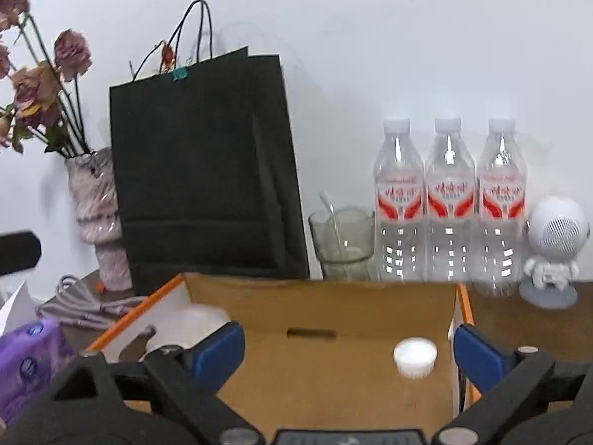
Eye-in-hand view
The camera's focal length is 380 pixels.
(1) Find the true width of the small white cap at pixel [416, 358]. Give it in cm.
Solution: 4.2 centimeters
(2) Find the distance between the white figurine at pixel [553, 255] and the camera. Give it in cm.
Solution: 41.1 centimeters
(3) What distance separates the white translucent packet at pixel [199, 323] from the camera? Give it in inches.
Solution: 14.9 inches
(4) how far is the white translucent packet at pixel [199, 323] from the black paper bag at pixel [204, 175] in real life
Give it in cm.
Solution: 17.7 centimeters
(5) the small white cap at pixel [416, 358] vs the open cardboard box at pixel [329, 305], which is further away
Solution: the open cardboard box
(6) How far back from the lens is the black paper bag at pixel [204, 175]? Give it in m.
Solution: 0.427 meters
